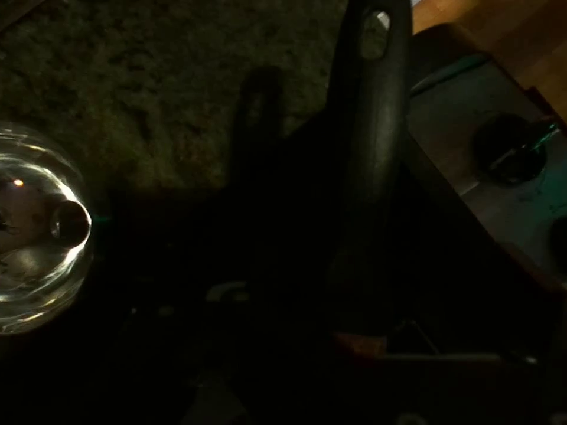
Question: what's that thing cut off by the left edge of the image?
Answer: a clear, round glass object

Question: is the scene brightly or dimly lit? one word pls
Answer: Dimly

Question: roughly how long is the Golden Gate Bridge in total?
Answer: about 2.7 km

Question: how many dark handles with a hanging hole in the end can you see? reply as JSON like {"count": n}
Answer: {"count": 1}

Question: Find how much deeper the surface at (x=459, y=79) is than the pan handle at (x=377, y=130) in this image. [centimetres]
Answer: 11.6

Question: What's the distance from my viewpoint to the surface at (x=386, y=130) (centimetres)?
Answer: 16.0

